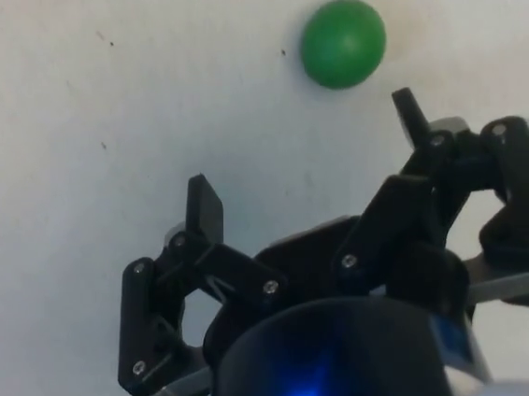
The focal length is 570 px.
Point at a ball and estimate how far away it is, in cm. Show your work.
Position in the image: (342, 42)
Endpoints: (310, 17), (374, 70)
Apparent size = sqrt((374 - 310)^2 + (70 - 17)^2) = 83 px
Real size ≈ 4.2 cm
Depth = focal length * real size / apparent size = 570 * 4.2 / 83 = 28.8 cm
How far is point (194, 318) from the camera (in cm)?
45.6
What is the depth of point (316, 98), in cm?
33.6
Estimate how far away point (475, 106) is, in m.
0.333
